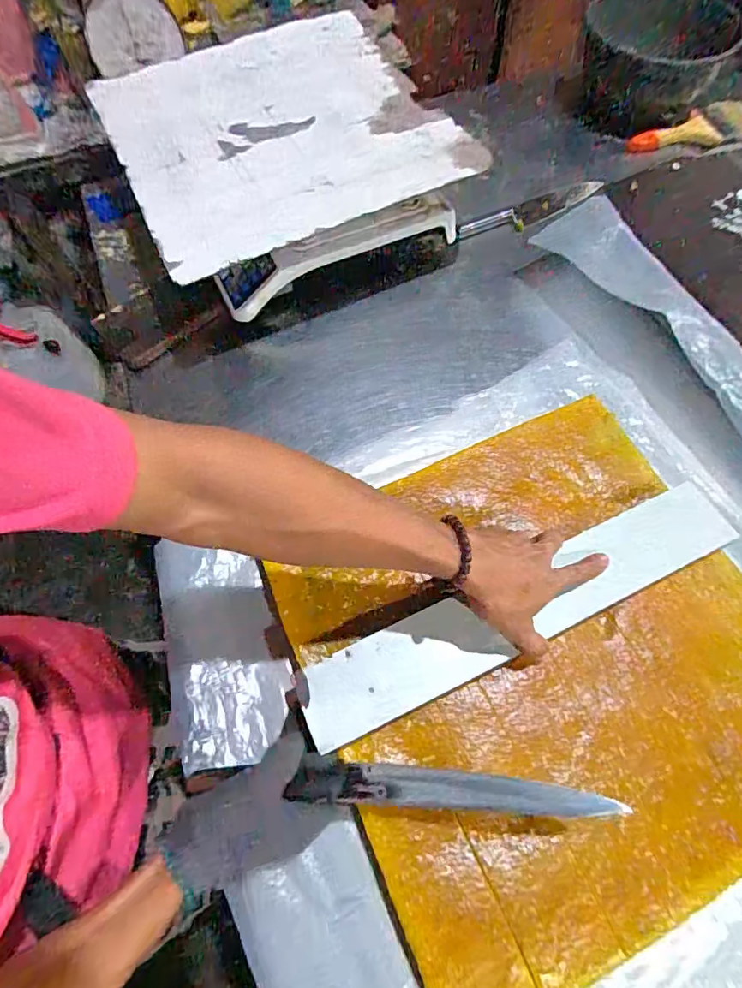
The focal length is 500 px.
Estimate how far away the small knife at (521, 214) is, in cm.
76.1
